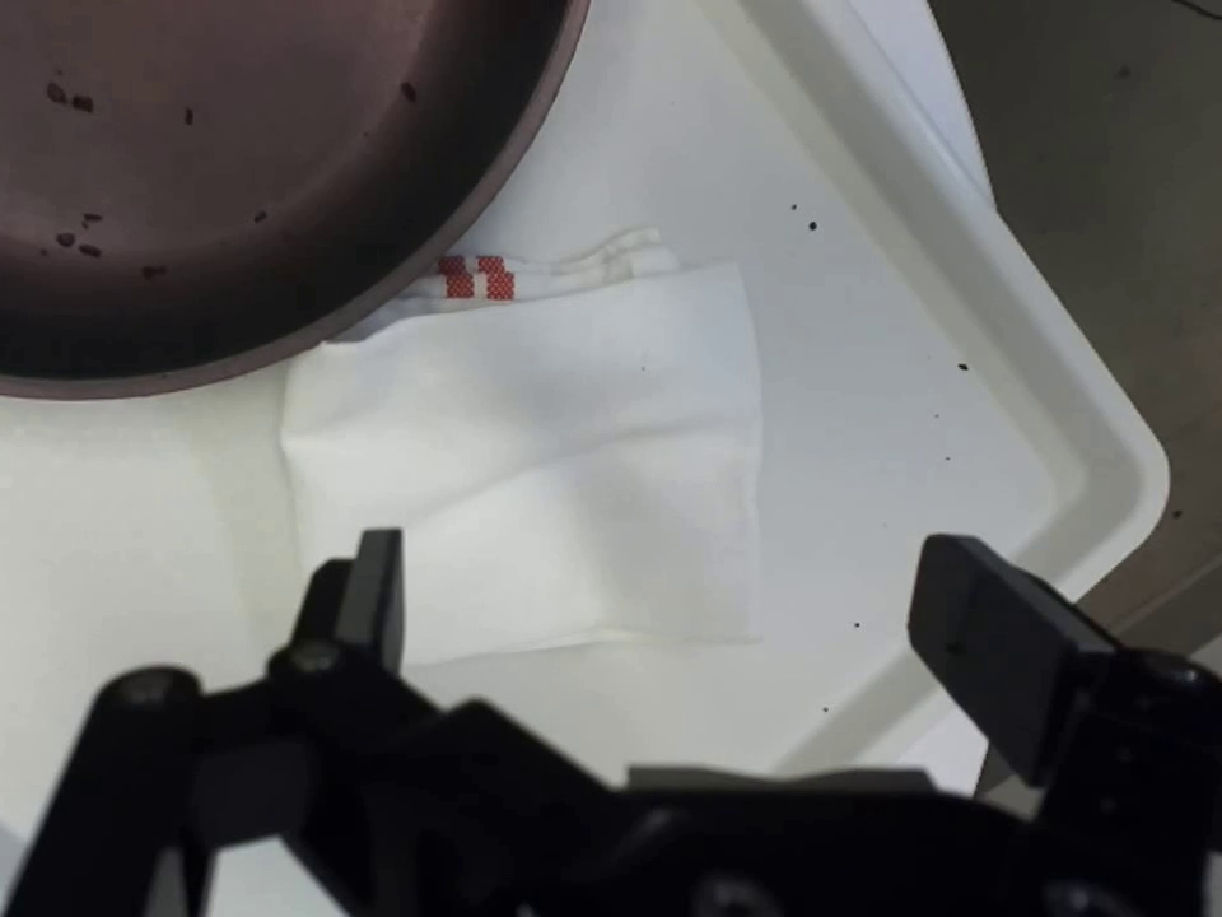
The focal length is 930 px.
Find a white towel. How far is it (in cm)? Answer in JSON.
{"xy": [542, 471], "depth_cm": 35.4}
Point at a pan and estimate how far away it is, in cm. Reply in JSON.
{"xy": [173, 166], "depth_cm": 32.4}
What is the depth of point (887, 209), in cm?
36.3
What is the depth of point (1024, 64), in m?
1.242
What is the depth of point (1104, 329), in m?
1.346
